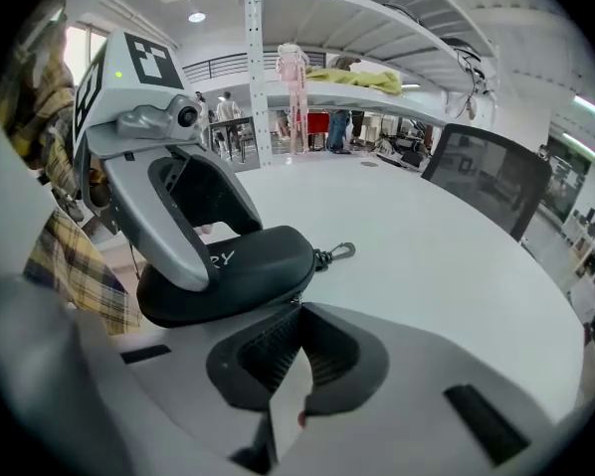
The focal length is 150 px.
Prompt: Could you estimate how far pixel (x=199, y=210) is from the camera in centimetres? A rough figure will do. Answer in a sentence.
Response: It's about 14 cm away.

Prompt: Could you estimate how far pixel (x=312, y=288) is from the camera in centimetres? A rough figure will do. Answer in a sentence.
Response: It's about 14 cm away.

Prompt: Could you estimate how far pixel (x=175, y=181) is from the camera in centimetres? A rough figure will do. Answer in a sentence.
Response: It's about 11 cm away.

